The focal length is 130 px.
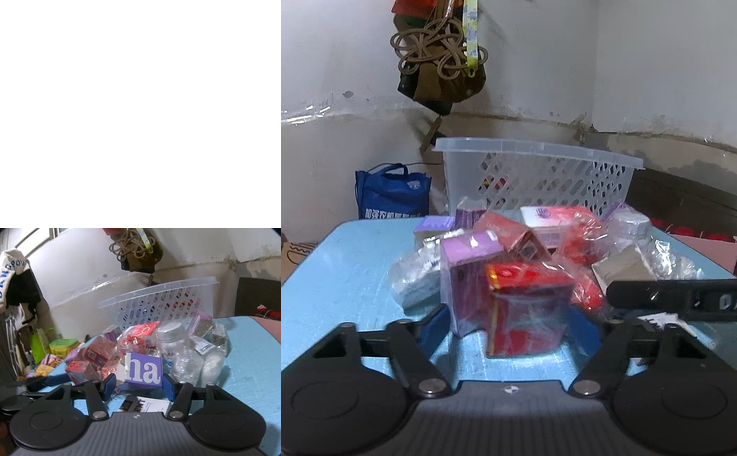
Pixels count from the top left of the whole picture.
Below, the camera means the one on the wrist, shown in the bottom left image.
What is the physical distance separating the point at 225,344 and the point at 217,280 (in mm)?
1048

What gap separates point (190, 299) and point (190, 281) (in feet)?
0.128

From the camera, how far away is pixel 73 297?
974mm

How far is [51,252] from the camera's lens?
0.777 meters

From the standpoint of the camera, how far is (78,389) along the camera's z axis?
0.087 meters

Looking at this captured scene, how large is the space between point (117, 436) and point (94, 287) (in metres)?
1.094

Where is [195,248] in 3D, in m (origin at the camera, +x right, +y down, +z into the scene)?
(0.467, -0.800, 0.785)

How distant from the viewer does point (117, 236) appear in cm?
75.0

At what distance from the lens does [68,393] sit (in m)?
0.074

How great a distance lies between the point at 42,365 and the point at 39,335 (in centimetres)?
29.5

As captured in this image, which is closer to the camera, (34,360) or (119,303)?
(119,303)

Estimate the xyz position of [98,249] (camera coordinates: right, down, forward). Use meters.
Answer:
(-0.329, -0.777, 0.811)

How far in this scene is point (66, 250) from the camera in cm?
78.8

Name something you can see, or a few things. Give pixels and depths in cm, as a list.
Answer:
- grey cap (170, 331): 16.2 cm
- basket (158, 305): 26.1 cm
- white leaflet (146, 405): 13.8 cm

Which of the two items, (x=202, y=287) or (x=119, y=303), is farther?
(x=119, y=303)

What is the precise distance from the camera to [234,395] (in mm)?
119

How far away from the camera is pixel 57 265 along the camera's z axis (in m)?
0.842

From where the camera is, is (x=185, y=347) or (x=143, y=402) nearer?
(x=143, y=402)
